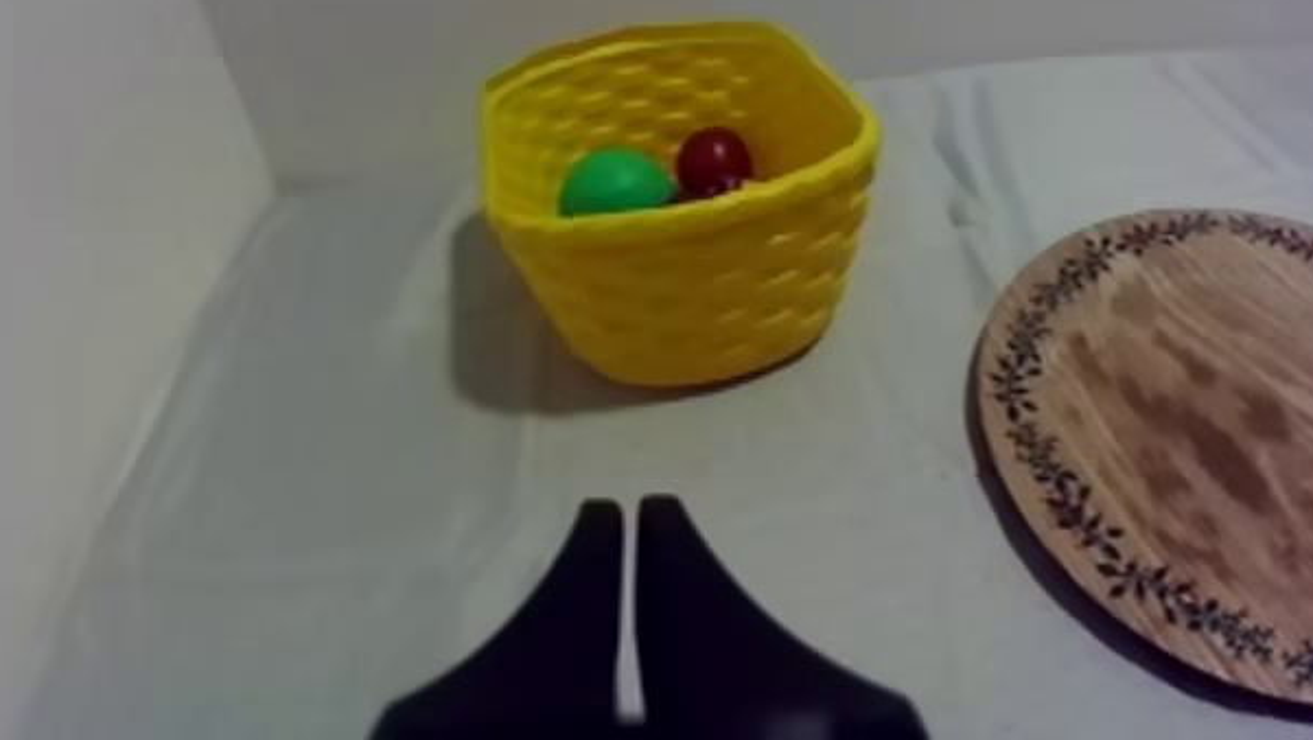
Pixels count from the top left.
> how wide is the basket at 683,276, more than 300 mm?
nope
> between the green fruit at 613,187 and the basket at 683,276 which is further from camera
green fruit
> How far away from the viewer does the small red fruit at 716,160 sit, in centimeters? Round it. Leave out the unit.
53
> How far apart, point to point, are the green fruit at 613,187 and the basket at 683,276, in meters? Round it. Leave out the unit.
0.12
